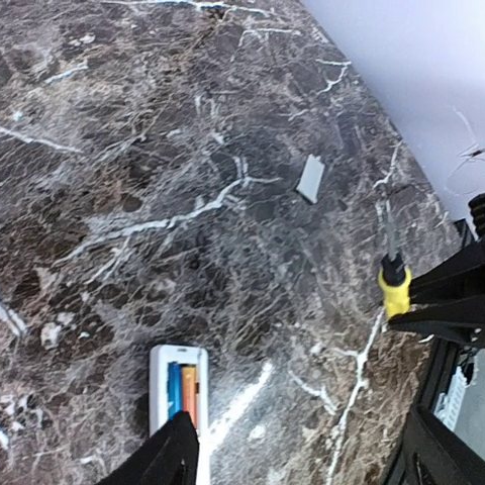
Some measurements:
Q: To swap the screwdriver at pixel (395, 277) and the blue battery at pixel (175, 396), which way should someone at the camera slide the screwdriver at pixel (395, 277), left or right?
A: left
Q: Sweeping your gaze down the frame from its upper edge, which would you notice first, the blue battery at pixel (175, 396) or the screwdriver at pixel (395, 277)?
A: the screwdriver
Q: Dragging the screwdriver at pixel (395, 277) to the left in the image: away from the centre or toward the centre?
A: toward the centre
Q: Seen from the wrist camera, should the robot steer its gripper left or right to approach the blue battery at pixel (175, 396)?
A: left
